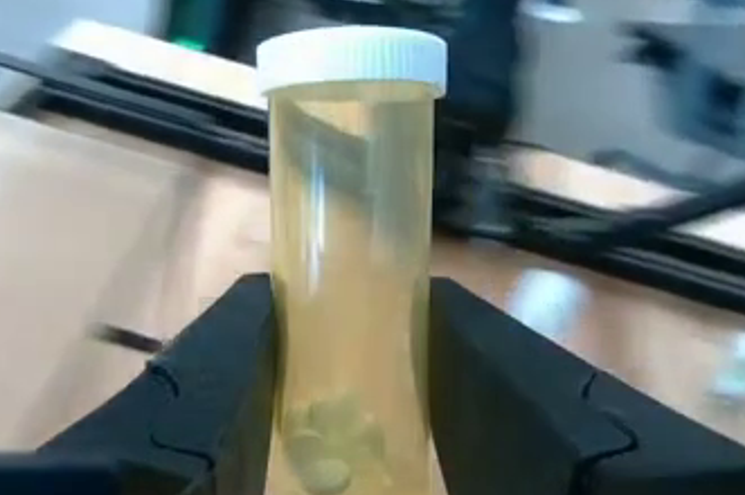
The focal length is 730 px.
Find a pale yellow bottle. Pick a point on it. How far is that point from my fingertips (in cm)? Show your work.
Where the fingertips would meet: at (360, 313), depth ≈ 11.0 cm
Pale yellow bottle: at (349, 79), depth ≈ 9.3 cm
Ahead = object depth - fingertip depth = 9.3 - 11.0 = -1.7 cm
Right of the fingertips ≈ -0.3 cm
Down from the fingertips ≈ -3.3 cm
Straight-line distance = √(ahead² + right² + down²) = √((-1.7)² + (-0.3)² + (-3.3)²) = 3.7 cm
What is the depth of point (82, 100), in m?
0.66
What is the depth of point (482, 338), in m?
0.08
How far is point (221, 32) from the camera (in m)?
1.93
